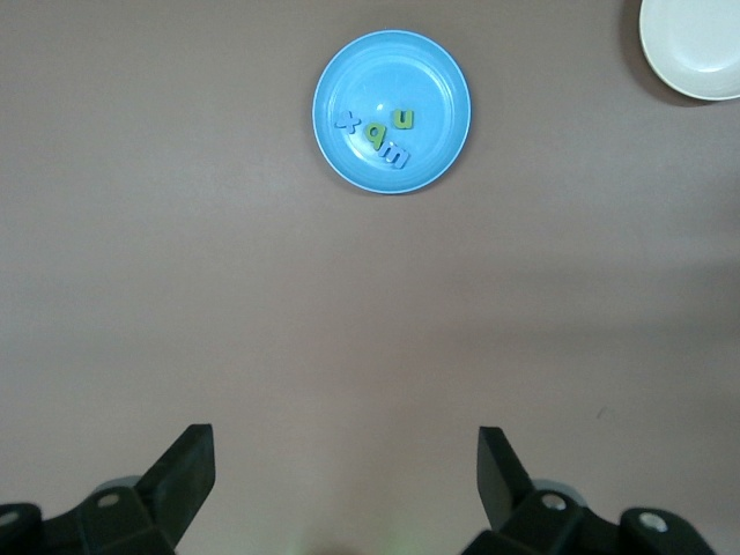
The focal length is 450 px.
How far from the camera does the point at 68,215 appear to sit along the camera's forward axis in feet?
2.076

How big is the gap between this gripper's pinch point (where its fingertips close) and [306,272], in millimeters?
476

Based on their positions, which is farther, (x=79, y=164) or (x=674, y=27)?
(x=79, y=164)

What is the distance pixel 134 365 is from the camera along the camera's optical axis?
662 mm

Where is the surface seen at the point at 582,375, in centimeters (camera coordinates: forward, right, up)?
(62.8, 29.4, -13.1)

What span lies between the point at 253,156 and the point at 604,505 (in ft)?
2.333

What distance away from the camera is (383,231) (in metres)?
0.612

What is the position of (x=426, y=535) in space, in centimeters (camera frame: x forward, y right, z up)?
(67.9, 8.0, -38.7)

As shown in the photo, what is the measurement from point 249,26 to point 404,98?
225 millimetres

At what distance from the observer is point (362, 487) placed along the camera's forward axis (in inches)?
26.48

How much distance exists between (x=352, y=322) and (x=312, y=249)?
0.116 metres

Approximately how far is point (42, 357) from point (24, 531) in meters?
0.717

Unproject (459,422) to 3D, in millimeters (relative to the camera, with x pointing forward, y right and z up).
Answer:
(648, 124, -203)

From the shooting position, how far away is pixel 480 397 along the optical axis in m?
0.641

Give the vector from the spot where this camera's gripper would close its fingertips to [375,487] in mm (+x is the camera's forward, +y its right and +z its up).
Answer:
(507, 13, -246)

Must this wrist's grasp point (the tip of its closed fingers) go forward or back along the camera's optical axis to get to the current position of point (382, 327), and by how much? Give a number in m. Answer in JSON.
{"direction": "forward", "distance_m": 0.469}

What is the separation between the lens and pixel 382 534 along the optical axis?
2.240 ft

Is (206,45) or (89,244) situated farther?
(89,244)

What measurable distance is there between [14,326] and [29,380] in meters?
0.086

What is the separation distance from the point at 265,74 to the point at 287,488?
596mm

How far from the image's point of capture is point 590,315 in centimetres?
61.4

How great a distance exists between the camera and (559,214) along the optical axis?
59.6 centimetres

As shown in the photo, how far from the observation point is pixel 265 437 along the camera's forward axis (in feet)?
2.194

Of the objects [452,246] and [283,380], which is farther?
[283,380]

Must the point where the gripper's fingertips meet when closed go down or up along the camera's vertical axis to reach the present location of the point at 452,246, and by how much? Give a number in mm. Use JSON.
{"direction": "up", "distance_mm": 111}
